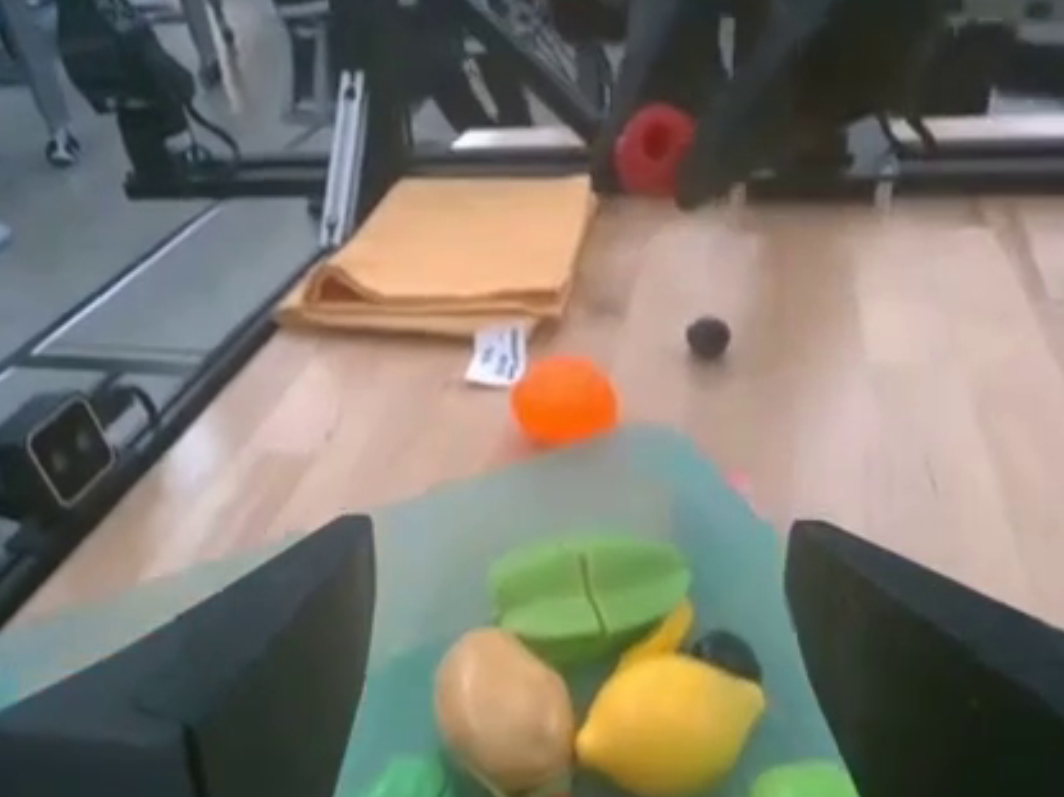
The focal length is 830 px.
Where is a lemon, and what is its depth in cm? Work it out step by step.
Position in the image: (667, 721)
Edge pixels: (600, 692), (738, 761)
Apparent size = sqrt((738 - 600)^2 + (761 - 692)^2) = 154 px
Actual size: about 4.6 cm
Distance = focal length * actual size / apparent size = 830 * 4.6 / 154 = 24.8 cm
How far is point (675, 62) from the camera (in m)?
0.251
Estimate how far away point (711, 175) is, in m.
0.228
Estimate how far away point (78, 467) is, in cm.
40.5
